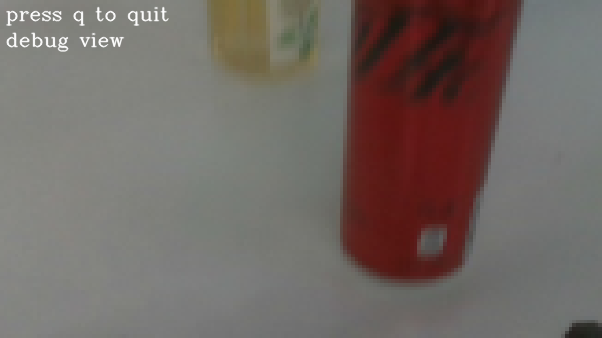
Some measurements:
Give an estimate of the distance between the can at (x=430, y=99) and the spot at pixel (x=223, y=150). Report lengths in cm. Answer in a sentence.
A straight line from the can at (x=430, y=99) to the spot at pixel (x=223, y=150) would be 17.4 cm long.
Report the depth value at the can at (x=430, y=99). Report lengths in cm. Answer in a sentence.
From the viewpoint of this photo, the can at (x=430, y=99) is 22.5 cm away.
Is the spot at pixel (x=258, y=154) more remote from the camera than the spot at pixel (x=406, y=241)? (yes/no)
Yes.
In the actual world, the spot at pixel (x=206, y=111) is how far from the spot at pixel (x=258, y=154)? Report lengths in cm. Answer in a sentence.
As the crow flies, the spot at pixel (x=206, y=111) to the spot at pixel (x=258, y=154) is 6.0 cm.
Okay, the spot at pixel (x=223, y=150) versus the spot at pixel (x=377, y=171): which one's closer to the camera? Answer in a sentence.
Depth-wise, of the spot at pixel (x=223, y=150) and the spot at pixel (x=377, y=171), the nearer is the spot at pixel (x=377, y=171).
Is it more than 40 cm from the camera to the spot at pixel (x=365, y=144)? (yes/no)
No.
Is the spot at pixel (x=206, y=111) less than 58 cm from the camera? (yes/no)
Yes.
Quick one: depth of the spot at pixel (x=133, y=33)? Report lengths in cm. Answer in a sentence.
Measured from the camera, the spot at pixel (x=133, y=33) is 52.1 cm away.
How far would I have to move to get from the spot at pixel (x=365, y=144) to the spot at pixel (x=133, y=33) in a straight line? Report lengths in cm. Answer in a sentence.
The segment joining the spot at pixel (x=365, y=144) and the spot at pixel (x=133, y=33) has a length of 32.1 cm.
